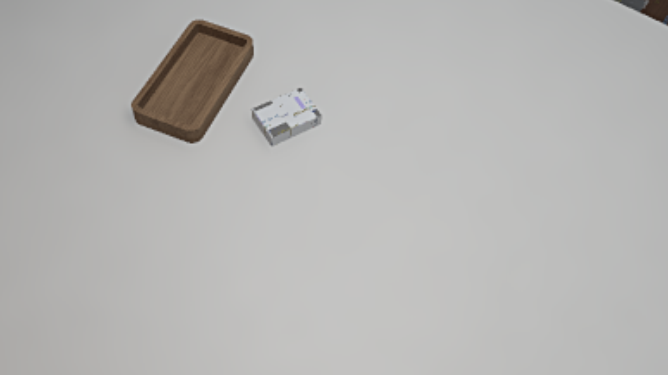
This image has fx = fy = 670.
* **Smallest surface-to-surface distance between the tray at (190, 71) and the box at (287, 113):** 35 millimeters
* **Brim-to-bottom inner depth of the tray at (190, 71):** 14 millimeters
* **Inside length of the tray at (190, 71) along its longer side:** 129 millimeters
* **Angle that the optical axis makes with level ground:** 58 degrees
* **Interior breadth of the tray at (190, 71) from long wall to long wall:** 63 millimeters
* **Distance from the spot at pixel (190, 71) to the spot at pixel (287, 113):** 122 millimeters
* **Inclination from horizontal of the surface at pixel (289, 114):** 0 degrees
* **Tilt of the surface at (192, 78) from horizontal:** 0 degrees
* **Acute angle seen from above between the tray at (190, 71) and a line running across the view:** 69 degrees
